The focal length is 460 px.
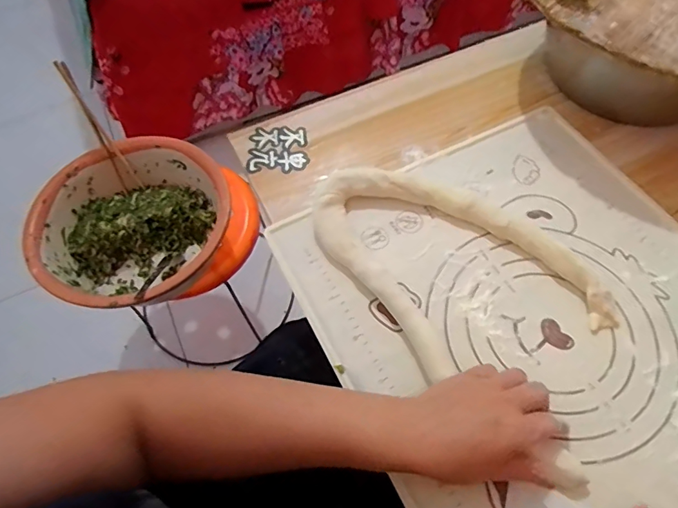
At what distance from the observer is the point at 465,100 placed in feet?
1.971

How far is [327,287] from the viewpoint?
1.545ft

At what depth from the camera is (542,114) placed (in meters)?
0.581

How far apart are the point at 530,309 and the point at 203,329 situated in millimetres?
753

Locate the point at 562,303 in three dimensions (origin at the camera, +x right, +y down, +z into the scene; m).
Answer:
(0.224, 0.049, 0.457)

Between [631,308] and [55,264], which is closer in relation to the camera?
[631,308]

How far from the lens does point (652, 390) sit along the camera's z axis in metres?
0.410

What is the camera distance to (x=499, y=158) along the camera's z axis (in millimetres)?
552

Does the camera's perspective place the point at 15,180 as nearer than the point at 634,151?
No

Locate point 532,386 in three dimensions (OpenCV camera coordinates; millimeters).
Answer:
(158, 108, 374)

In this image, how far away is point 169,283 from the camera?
0.616 meters

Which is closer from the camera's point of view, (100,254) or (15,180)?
(100,254)

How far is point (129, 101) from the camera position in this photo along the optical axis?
3.546 feet

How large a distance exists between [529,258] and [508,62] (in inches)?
12.36

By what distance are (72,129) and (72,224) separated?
2.930ft

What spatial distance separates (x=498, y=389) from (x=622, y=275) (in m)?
0.213

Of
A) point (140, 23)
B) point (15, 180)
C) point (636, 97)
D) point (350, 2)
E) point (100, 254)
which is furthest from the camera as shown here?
point (15, 180)

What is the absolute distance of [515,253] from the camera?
0.487 m

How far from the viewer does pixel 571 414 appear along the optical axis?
0.402 m

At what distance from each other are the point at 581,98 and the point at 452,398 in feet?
1.468

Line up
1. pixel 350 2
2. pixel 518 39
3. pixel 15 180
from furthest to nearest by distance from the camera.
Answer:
pixel 15 180
pixel 350 2
pixel 518 39

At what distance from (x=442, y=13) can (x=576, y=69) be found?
80.9 cm

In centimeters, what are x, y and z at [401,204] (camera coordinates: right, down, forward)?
(7.0, -5.6, 51.2)
